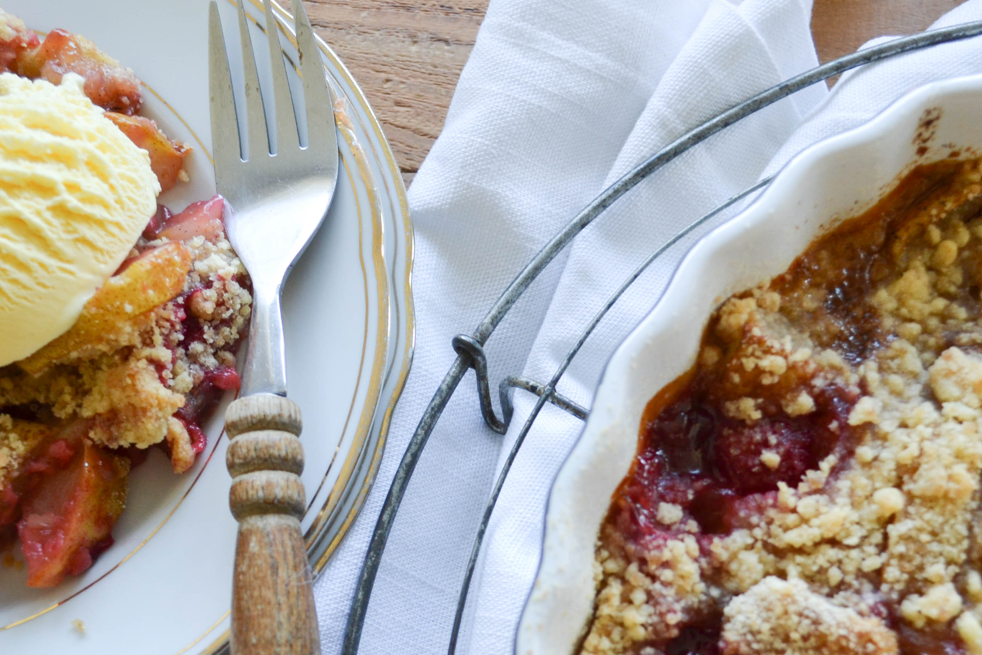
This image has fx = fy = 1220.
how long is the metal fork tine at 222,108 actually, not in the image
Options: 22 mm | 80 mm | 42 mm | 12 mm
42 mm
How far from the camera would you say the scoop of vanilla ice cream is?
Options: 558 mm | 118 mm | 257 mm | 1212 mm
257 mm
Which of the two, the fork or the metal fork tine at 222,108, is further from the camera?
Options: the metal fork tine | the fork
the metal fork tine
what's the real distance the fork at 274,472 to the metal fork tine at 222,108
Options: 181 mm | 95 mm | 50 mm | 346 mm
95 mm
